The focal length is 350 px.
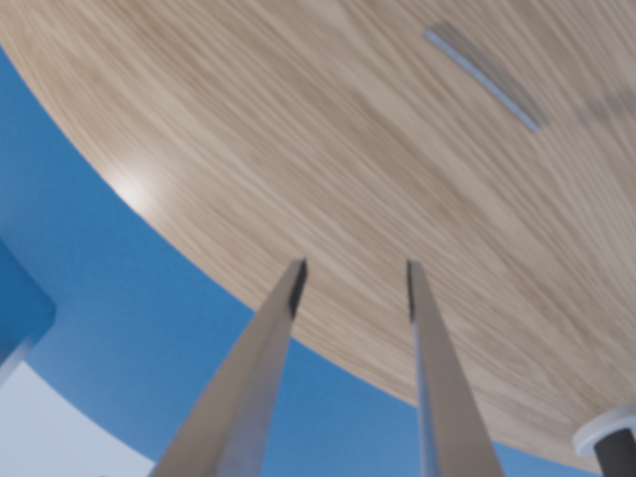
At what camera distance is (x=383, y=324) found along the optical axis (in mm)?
227

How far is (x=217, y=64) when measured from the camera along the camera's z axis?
0.526 feet

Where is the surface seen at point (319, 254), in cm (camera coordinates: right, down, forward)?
(0.1, 0.9, 20.6)

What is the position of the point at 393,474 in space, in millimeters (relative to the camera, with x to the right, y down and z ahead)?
(456, 1777, 2210)

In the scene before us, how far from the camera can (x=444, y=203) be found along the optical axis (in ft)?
0.572

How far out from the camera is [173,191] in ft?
0.674

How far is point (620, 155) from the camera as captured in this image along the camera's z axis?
13.8 centimetres

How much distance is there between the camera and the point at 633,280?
0.578ft

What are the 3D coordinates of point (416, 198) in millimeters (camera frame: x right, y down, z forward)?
(51, -20, 176)

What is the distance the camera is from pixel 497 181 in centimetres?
16.2

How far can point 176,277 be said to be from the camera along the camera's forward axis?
1468 mm

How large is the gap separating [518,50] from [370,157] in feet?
0.295

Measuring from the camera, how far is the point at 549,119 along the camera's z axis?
0.139 metres

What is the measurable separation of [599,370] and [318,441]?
7.120 ft

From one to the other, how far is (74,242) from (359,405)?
165.6 centimetres

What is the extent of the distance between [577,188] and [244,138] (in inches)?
7.22
